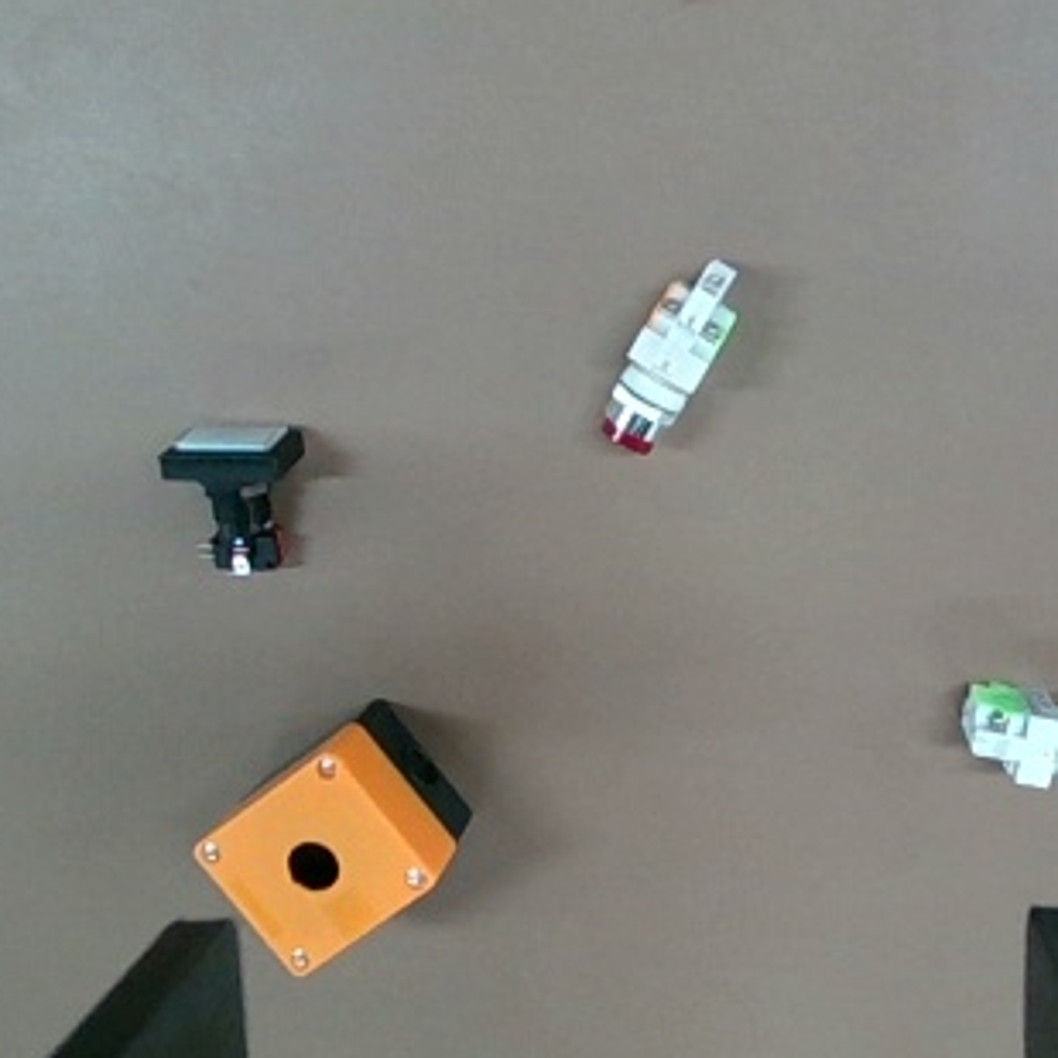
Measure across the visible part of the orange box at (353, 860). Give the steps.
Actual span ~ 7.3 cm
Edges: (285, 773), (394, 913)
Span in the image = sqrt((394 - 285)**2 + (913 - 773)**2) = 177 px
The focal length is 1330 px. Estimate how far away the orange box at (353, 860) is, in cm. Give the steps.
Depth = focal length * actual span / span in the image = 1330 * 7.3 / 177 = 54.9 cm
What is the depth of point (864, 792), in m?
0.59
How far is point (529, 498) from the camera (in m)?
0.57
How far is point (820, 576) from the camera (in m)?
0.57
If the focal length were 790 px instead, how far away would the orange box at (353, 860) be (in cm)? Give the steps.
Depth = focal length * actual span / span in the image = 790 * 7.3 / 177 = 32.6 cm
